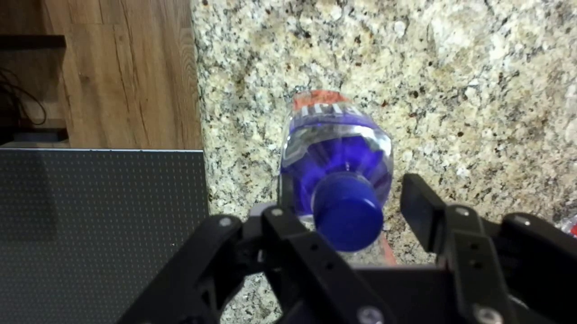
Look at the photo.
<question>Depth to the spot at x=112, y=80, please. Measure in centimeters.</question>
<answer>113.1 centimeters or so.</answer>
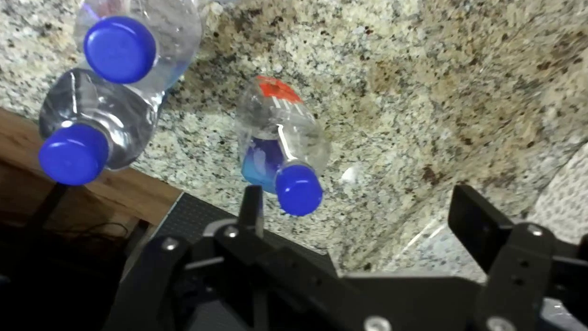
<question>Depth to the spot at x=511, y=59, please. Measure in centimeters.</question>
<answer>38.2 centimeters or so.</answer>
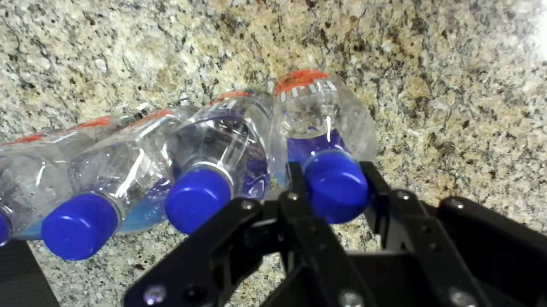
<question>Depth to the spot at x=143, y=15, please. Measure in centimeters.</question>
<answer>29.0 centimeters or so.</answer>
